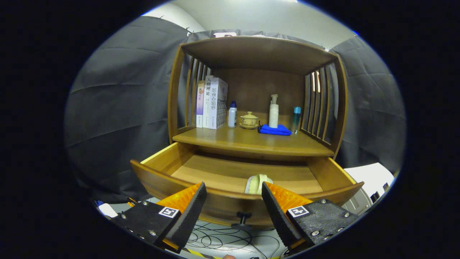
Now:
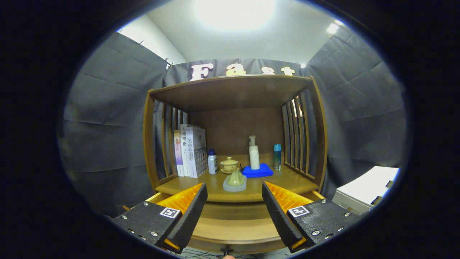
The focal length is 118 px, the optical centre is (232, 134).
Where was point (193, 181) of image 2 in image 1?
[211, 132]
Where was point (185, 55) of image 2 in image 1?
[206, 26]
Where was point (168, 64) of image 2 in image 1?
[189, 32]
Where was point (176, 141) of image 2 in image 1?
[200, 91]
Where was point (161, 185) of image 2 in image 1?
[179, 134]
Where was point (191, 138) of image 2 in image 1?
[215, 88]
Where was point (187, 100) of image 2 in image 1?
[215, 55]
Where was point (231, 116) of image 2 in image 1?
[256, 76]
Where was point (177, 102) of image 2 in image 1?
[205, 56]
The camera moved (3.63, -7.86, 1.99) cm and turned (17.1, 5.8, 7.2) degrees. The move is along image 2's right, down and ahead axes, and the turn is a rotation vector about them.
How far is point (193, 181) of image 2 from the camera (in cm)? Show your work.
Match in image 1: (211, 132)
Lens distortion: too large to triangulate
Estimated depth ≈ 42.0 cm
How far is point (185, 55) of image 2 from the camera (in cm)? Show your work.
Match in image 1: (206, 26)
Lens distortion: too large to triangulate
Estimated depth ≈ 220.5 cm
